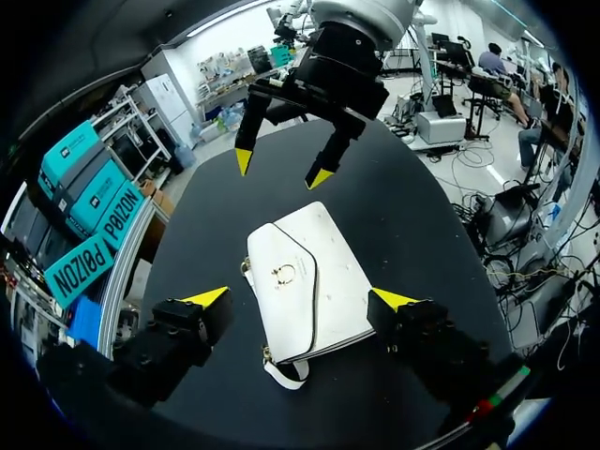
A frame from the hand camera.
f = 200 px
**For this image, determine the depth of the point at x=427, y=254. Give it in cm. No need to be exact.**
24cm

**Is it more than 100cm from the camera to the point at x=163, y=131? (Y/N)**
Y

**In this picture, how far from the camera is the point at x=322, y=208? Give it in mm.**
282mm

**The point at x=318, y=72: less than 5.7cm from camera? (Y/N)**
N

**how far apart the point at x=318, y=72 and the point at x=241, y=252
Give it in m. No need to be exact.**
0.31m

